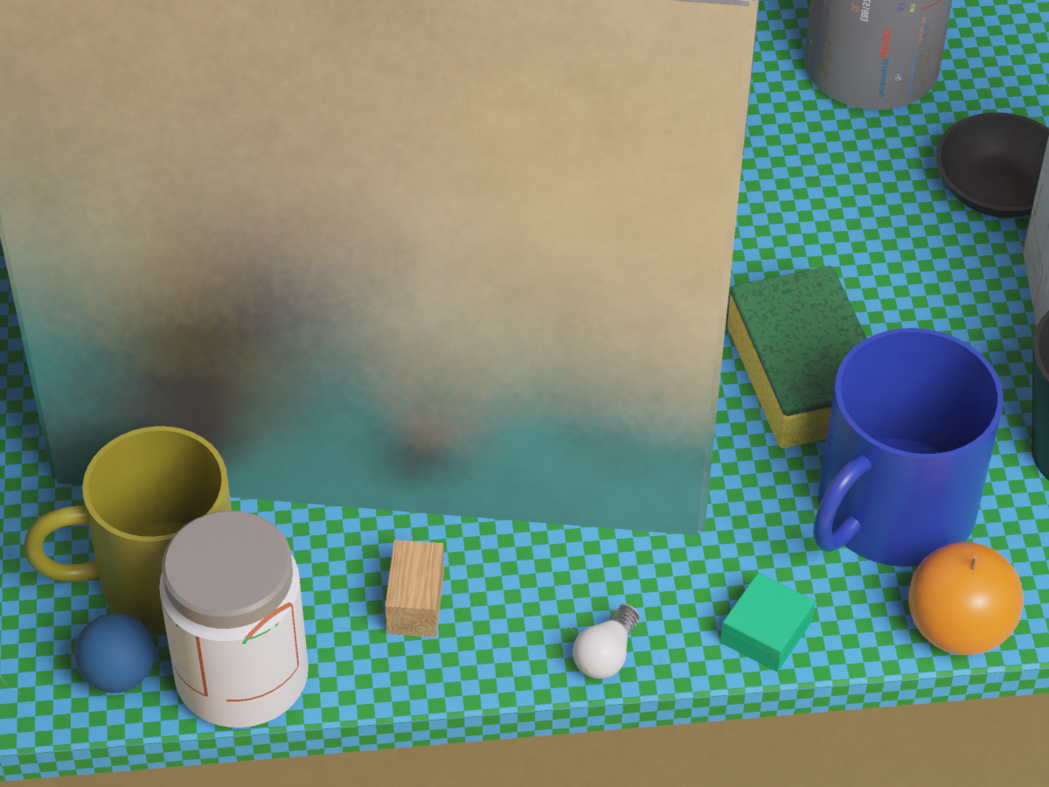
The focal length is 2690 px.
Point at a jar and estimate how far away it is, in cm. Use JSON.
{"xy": [233, 618], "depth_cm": 136.4}
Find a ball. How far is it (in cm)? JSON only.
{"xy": [114, 652], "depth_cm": 142.8}
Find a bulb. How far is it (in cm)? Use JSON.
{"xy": [605, 644], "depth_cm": 144.7}
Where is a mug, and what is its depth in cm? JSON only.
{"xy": [911, 414], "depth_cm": 154.9}
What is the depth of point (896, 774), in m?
2.15
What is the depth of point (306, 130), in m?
1.30
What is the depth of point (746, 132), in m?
1.73
